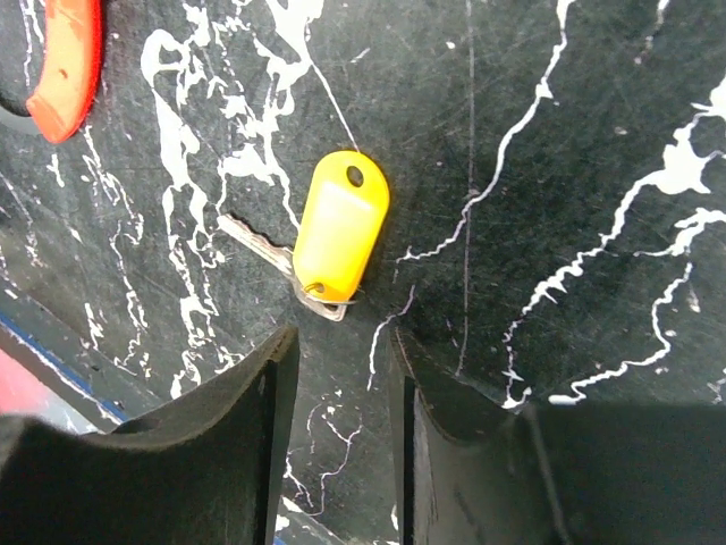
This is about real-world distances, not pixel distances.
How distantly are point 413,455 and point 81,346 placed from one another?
0.285 m

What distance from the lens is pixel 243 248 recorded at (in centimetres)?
16.9

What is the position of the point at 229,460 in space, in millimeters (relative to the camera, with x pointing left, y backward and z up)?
(22, -81, -31)

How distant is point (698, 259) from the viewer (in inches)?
3.77

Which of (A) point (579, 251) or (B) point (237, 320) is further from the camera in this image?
(B) point (237, 320)

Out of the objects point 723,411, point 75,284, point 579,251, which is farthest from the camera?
point 75,284

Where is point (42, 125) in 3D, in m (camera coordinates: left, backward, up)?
(0.120, -0.184, 0.055)

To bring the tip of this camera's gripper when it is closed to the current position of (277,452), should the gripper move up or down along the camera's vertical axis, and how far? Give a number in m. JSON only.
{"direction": "down", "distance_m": 0.026}

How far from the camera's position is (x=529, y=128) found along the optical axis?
0.100 meters

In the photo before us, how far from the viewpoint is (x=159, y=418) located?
0.079 m

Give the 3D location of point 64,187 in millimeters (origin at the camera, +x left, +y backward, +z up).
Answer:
(129, -212, 37)

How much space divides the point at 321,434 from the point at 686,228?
0.526 feet

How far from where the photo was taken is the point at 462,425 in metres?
0.072

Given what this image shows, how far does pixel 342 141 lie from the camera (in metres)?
0.125

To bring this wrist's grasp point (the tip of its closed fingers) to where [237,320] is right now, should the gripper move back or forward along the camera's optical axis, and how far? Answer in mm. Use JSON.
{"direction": "forward", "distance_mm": 46}

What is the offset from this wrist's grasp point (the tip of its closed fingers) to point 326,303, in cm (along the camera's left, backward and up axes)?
(0.4, -0.3, 1.0)

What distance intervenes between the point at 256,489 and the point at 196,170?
0.339ft

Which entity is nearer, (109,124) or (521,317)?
(521,317)

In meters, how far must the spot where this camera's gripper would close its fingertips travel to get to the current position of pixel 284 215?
0.040

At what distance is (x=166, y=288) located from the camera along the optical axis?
0.212 metres

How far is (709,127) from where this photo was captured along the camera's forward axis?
84 mm

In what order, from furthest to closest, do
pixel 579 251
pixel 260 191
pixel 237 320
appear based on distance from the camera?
pixel 237 320
pixel 260 191
pixel 579 251

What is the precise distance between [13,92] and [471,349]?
0.656 feet

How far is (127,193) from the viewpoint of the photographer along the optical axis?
0.188 m

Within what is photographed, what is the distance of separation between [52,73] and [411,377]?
0.154 metres

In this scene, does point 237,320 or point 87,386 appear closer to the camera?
point 237,320
